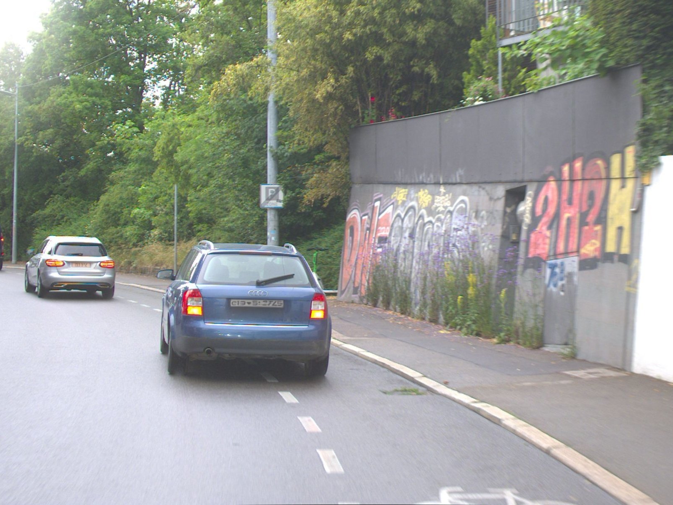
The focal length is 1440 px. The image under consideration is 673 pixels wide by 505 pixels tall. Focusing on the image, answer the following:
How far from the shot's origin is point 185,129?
4816cm

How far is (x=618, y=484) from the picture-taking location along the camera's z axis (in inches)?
345

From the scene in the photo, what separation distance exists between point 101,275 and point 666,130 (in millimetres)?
20354

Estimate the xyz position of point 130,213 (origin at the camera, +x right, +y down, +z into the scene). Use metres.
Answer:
(-7.59, -1.44, 53.11)

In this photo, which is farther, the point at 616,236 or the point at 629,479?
the point at 616,236

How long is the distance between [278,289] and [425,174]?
486 inches

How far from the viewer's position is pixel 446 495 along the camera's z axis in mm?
8579

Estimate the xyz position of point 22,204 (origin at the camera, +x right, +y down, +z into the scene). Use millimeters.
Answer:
(-16040, -2452, 73784)

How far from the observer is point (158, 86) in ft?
207

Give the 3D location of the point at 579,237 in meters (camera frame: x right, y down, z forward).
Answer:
(2.97, -0.19, 17.55)

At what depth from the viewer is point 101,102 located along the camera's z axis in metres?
56.9

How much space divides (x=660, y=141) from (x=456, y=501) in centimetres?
778

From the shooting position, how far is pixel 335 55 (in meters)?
30.3

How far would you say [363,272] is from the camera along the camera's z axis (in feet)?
98.5

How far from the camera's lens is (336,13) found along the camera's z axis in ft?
98.6

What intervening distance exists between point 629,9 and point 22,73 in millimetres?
58023

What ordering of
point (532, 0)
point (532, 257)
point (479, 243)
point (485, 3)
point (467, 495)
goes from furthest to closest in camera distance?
point (485, 3)
point (532, 0)
point (479, 243)
point (532, 257)
point (467, 495)

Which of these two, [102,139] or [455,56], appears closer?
[455,56]

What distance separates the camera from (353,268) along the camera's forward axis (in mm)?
30849

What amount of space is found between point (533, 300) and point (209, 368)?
19.0 ft

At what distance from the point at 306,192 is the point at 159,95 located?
2694 cm

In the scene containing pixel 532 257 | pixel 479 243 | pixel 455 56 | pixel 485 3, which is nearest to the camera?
pixel 532 257

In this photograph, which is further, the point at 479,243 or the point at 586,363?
the point at 479,243
